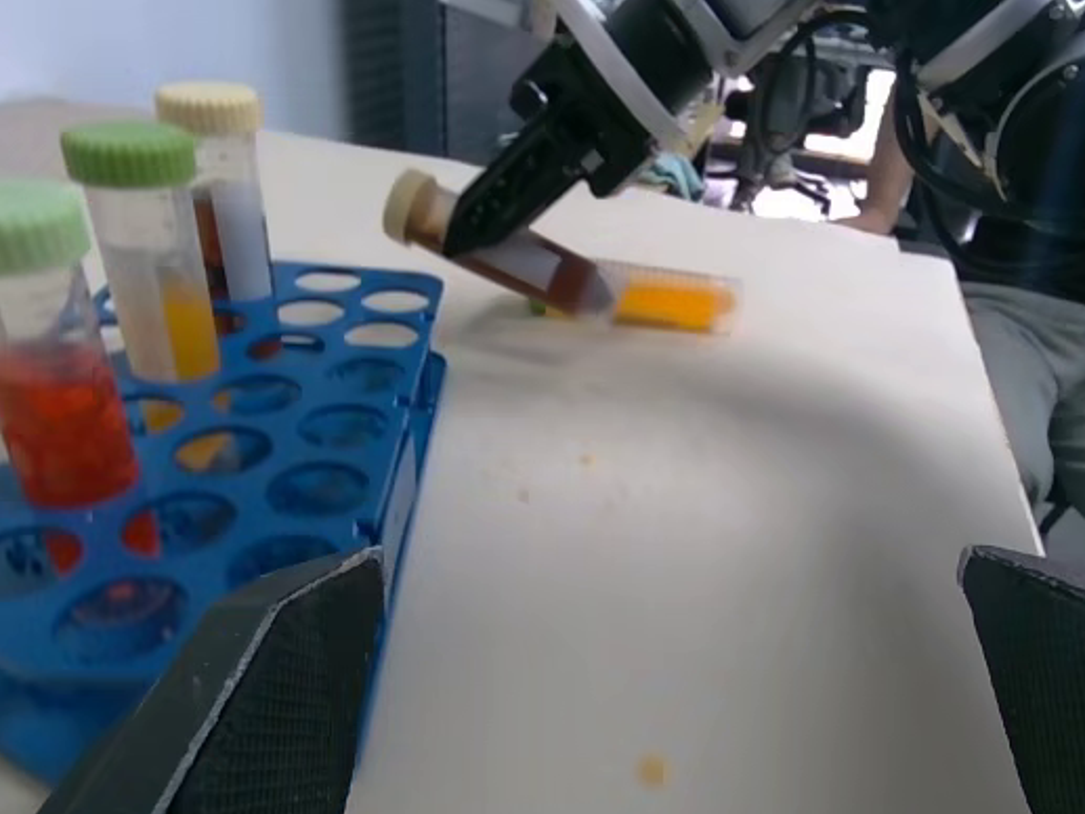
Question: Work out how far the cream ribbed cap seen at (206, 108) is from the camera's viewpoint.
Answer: I'd estimate 28.2 centimetres.

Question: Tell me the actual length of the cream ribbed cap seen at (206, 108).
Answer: That's around 3.5 centimetres.

